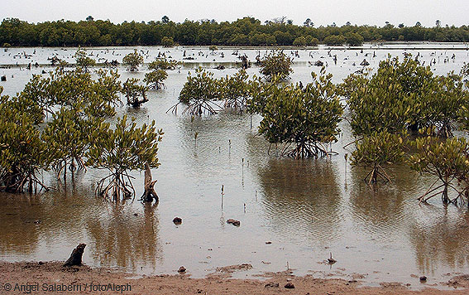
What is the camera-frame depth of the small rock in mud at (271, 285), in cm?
1180.5
